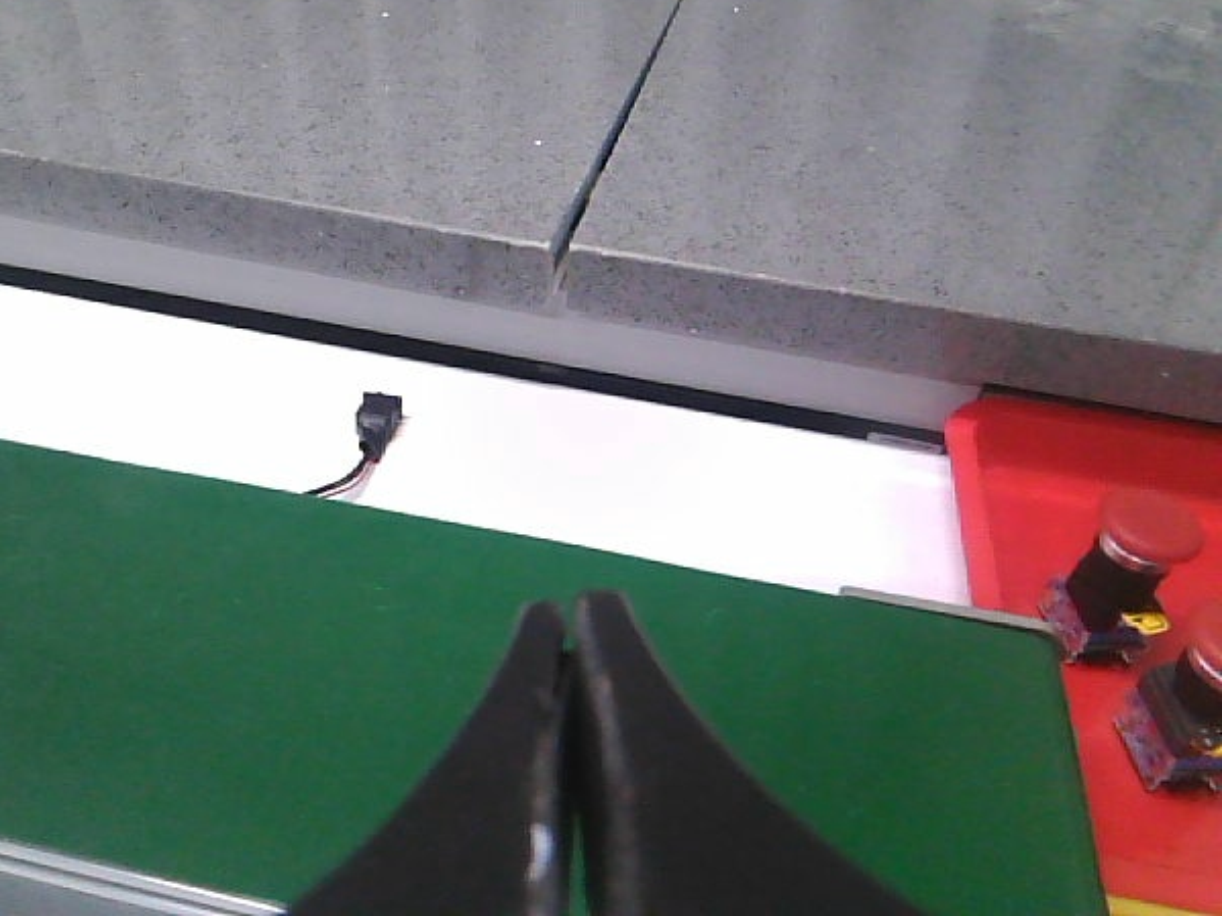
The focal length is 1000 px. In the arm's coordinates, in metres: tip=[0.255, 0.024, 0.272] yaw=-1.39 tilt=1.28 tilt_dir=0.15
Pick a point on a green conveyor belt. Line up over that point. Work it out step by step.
Green conveyor belt: pixel (190, 680)
Spot straight below the gripper: below the image
Offset right in the image ≈ -0.111 m
Offset up in the image ≈ 0.133 m
Image right, in the arm's axes = (cos(yaw), sin(yaw)) = (cos(-1.39), sin(-1.39)) = (0.180, -0.984)
Image up, in the arm's axes = (-sin(yaw), cos(yaw)) = (0.984, 0.180)
Move = offset right × image right + offset up × image up = -0.111 × (0.180, -0.984) + 0.133 × (0.984, 0.180) = (0.111, 0.133) m
Goal = tip + move = (0.255, 0.024) + (0.111, 0.133) = (0.366, 0.157) m
Distance to move = √(0.111² + 0.133²) = 0.173 m
Lined up before the move (within 0.02 m)? 0.173 ≥ 0.02, so no
